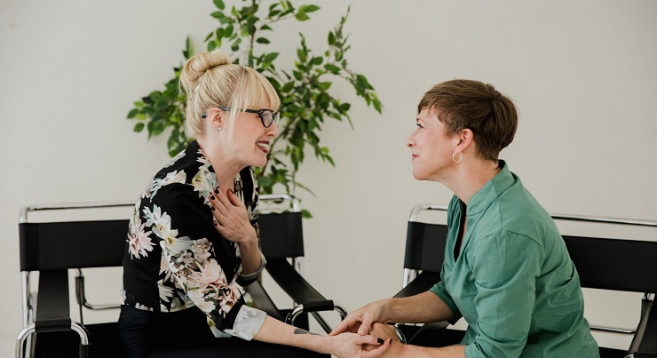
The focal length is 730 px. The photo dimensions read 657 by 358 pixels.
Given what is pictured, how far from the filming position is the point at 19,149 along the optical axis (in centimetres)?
309

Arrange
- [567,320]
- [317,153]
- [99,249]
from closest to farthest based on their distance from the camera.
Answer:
[567,320], [99,249], [317,153]

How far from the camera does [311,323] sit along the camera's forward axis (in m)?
3.60

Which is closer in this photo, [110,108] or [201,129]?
[201,129]

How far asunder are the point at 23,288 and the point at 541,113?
224 centimetres

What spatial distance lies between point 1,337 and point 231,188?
1747mm

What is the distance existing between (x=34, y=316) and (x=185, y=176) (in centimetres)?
70

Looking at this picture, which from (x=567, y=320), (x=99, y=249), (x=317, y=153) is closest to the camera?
(x=567, y=320)

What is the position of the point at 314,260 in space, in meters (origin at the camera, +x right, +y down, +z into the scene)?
(-0.06, 0.39, 3.43)

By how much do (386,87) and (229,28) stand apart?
2.94ft

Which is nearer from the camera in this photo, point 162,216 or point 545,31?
point 162,216

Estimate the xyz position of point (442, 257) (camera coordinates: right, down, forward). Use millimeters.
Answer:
(380, 260, 2416)

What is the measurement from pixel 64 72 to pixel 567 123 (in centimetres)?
221

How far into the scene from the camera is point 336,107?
9.43 feet

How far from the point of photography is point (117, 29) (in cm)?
308

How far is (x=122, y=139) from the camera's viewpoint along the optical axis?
3154mm

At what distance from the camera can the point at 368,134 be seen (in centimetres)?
331

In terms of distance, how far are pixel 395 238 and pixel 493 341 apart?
5.73ft

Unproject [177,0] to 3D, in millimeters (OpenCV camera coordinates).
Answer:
(-647, -763, 3102)

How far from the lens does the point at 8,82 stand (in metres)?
3.04

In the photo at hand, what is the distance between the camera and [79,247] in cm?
238

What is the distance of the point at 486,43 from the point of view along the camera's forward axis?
3234 millimetres

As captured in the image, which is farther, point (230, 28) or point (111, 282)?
point (111, 282)
